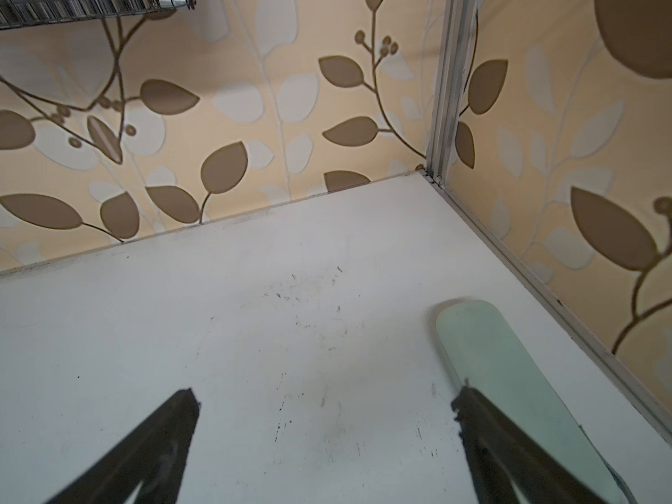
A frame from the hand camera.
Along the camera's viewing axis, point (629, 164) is 30 cm out.
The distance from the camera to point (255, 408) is 31 cm.
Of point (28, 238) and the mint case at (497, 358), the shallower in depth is the mint case at (497, 358).
